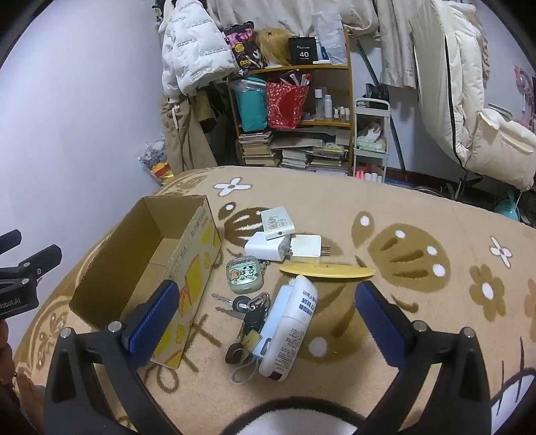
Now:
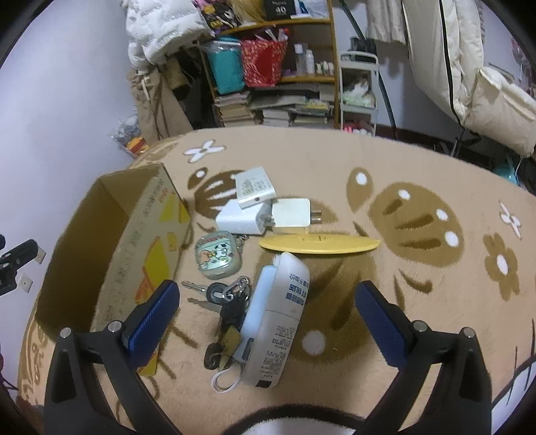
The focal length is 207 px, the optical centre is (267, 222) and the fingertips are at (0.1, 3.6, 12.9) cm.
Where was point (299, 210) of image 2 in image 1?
[312, 244]
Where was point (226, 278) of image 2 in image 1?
[250, 293]
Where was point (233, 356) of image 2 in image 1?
[253, 352]
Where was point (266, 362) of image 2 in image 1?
[280, 356]
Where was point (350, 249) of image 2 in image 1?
[351, 275]
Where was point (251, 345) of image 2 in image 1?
[268, 343]
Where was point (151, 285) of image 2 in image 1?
[189, 293]
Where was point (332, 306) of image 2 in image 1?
[334, 319]
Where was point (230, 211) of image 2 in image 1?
[257, 241]
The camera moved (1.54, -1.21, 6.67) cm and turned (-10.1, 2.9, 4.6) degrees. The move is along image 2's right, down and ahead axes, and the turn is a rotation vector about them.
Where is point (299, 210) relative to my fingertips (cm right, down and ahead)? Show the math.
In image 1: (312, 244)
Lens distortion: small
With the camera's turn undone = (312, 244) rotated by (10.1, -2.9, -4.6) degrees = (301, 204)
Parallax in y = 204 − 210 = -6 px, too small to triangulate
Depth ≈ 26.4 cm
Right of the camera = (x − centre x) × depth ÷ focal length = (299 − 267) × 26.4 ÷ 207 = 4.1 cm
Down from the camera = (y − centre y) × depth ÷ focal length = (210 − 222) × 26.4 ÷ 207 = -1.5 cm
Offset = (right, down, depth) − fingertips = (4.1, -1.5, 26.4) − (0.1, 3.6, 12.9) = (4.0, -5.1, 13.5) cm
If I closed now, would that point be between the fingertips? no
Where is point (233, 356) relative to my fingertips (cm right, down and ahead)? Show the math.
In image 1: (253, 352)
Lens distortion: large, but it mostly cancels out here
With the camera's turn undone = (253, 352) rotated by (10.1, -2.9, -4.6) degrees = (252, 307)
Parallax in y = 307 − 356 = -49 px
Pixels from centre = 307 − 222 = 85 px
Depth = (focal length × move down − pixels from centre × move ahead) ÷ parallax = (207 × (-1.21) − 85 × 6.67) ÷ (-49) = (-250.47 − 566.95) ÷ (-49) = -817.42 ÷ (-49) = 16.7 cm
Right of the camera ≈ -3.2 cm
Down from the camera ≈ 12.9 cm
Offset = (right, down, depth) − fingertips = (-3.2, 12.9, 16.7) − (0.1, 3.6, 12.9) = (-3.3, 9.3, 3.8) cm
If I closed now, would that point be between the fingertips? no
